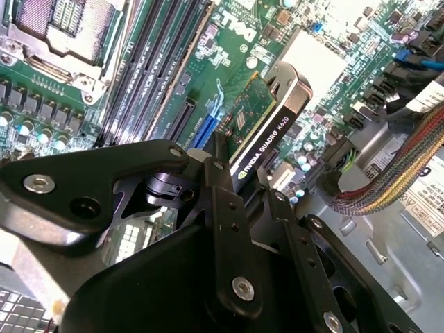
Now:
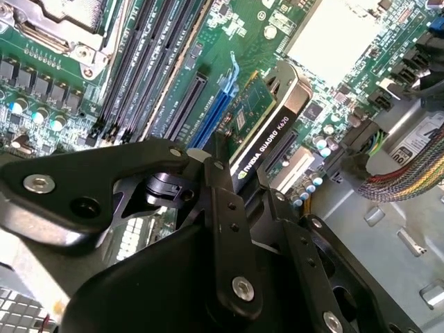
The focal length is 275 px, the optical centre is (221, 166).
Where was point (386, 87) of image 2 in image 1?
[358, 110]
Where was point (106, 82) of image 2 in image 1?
[105, 107]
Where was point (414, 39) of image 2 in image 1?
[382, 68]
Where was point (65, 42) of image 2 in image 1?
[68, 73]
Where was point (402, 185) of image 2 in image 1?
[368, 200]
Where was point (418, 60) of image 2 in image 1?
[385, 86]
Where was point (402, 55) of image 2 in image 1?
[371, 81]
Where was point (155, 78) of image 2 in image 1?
[148, 102]
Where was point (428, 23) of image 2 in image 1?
[393, 54]
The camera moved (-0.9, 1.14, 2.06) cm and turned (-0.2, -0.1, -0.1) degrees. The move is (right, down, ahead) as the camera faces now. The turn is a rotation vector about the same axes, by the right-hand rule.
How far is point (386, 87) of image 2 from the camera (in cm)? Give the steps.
Same point in image 1: (358, 110)
Lens distortion: small
Corrected for the turn = (358, 110) rotated by (0.2, 0.1, 0.1) degrees = (359, 109)
Shift in x = 359 - 386 = -27 px
Pixels from centre = 359 - 221 = 138 px
Depth = (focal length × move right - pixels from centre × move ahead) / shift = (275 × (-0.9) - 138 × 2.06) / (-27) = (-247.5 - 284.28) / (-27) = -531.78 / (-27) = 19.7 cm
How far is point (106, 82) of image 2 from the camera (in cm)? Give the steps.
Same point in image 1: (105, 107)
Lens distortion: small
Corrected for the turn = (105, 107) rotated by (0.2, 0.1, 0.1) degrees = (106, 106)
Shift in y = 106 - 82 = 24 px
Pixels from centre = 106 - 166 = -60 px
Depth = (focal length × move down - pixels from centre × move ahead) / shift = (275 × 1.14 - (-60) × 2.06) / 24 = (313.5 - (-123.6)) / 24 = 437.1 / 24 = 18.2 cm
